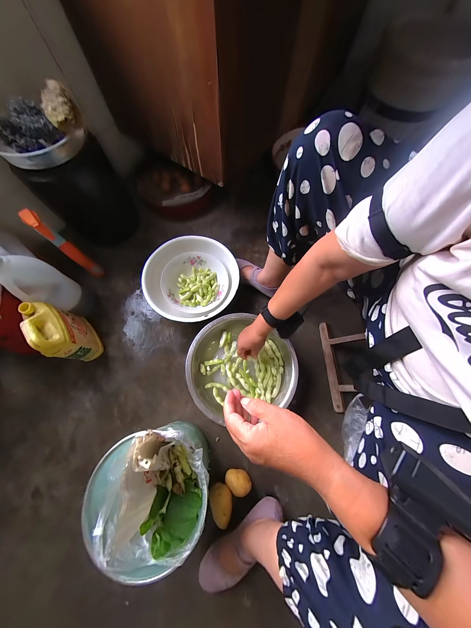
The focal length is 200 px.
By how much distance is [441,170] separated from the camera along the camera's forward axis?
0.163 meters

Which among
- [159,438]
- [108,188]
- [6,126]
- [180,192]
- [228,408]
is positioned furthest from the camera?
[180,192]

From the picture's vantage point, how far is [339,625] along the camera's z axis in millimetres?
209

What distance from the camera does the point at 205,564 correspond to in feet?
1.471

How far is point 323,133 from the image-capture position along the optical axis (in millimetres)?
294

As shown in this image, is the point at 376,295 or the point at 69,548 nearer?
the point at 376,295

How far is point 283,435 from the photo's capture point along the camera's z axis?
0.197 meters

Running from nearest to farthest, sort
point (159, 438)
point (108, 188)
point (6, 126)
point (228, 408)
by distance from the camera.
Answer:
point (228, 408) → point (159, 438) → point (6, 126) → point (108, 188)

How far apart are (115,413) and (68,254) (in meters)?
0.497

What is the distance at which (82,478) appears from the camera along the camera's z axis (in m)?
0.523

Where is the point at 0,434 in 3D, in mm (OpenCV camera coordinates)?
(-673, 346, 569)

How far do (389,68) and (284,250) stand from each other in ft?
2.764

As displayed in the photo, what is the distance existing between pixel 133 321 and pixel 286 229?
55.7 centimetres

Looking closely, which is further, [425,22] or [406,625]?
[425,22]

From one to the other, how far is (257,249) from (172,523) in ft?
2.560

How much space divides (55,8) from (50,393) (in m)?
1.020

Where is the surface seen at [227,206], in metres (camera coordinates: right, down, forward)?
(-0.032, -0.425, 0.786)

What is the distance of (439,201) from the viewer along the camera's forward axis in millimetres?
171

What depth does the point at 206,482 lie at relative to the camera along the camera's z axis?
1.167 feet

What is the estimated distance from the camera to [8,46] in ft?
1.693

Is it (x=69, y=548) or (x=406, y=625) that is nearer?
(x=406, y=625)

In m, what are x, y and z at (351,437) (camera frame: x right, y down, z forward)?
(0.328, 0.347, 0.561)

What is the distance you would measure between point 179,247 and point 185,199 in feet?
0.781
